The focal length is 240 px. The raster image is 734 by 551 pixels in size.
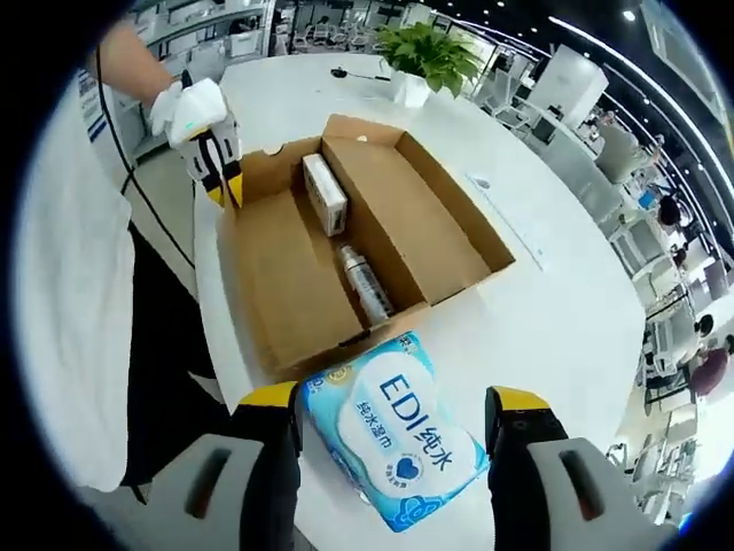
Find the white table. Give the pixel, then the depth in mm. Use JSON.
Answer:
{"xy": [551, 299], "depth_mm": 398}

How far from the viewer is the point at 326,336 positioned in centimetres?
27.1

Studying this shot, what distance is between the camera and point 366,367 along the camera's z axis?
6.05 inches

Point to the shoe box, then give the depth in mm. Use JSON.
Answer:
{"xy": [361, 247], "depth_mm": 303}

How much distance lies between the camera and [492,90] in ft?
5.97

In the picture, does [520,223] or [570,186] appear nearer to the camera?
[520,223]

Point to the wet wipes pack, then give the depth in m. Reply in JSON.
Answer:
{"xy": [393, 444], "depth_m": 0.128}

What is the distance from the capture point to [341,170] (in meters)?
0.29

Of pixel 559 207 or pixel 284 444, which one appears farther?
pixel 559 207

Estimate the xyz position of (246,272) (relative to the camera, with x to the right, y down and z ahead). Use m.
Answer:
(-0.172, -0.011, 0.264)

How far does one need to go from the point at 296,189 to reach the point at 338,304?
0.22 meters

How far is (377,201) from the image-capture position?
27.3 cm

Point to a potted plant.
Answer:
(424, 52)

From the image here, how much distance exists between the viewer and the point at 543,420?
0.213 feet

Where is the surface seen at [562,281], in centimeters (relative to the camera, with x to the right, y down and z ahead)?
(39.5, 0.1, 43.4)

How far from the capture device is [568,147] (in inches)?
74.55

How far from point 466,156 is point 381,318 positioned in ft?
1.78

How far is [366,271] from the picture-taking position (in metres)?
0.29

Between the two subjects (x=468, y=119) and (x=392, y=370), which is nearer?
(x=392, y=370)

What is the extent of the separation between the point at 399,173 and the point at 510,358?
32.8 centimetres

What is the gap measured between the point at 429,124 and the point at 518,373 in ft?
2.35
